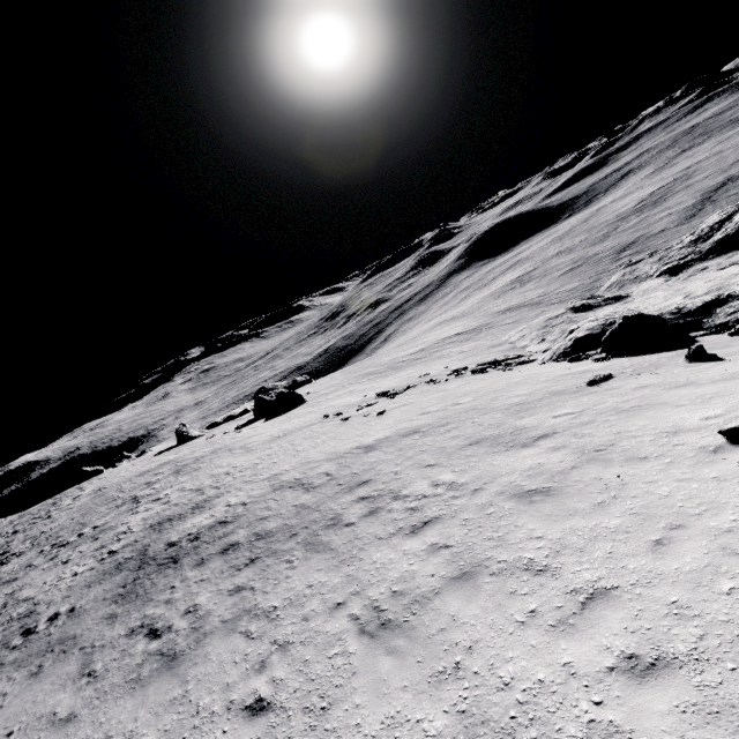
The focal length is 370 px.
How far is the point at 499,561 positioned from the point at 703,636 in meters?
3.03

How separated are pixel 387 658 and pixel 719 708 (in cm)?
414

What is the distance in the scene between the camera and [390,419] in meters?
19.7

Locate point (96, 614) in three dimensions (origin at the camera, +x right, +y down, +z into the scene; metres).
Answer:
(-9.31, 8.36, 12.59)

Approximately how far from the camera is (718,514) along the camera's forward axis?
5.41 metres

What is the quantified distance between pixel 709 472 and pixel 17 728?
52.9 ft

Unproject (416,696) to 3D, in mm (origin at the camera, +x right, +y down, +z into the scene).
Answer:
(648, 4537, 5121)

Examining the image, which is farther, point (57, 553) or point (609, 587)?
point (57, 553)

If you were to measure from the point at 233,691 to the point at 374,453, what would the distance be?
358 inches

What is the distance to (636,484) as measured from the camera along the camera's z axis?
695cm

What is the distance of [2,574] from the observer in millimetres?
24266

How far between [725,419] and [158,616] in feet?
49.1

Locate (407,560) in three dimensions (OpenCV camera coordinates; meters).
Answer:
(0.80, 4.09, 7.91)

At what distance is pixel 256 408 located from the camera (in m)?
43.3

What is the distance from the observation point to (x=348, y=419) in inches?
931

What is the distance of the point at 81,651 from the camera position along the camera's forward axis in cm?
1084

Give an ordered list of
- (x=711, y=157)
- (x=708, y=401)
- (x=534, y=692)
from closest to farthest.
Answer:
(x=534, y=692) < (x=708, y=401) < (x=711, y=157)

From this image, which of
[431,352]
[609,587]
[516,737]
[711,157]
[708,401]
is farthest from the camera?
[711,157]

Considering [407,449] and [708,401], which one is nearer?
[708,401]

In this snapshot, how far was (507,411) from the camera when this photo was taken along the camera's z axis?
13859mm

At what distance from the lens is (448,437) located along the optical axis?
1358 centimetres

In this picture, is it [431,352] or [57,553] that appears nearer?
[57,553]

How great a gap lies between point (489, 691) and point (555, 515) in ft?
11.4
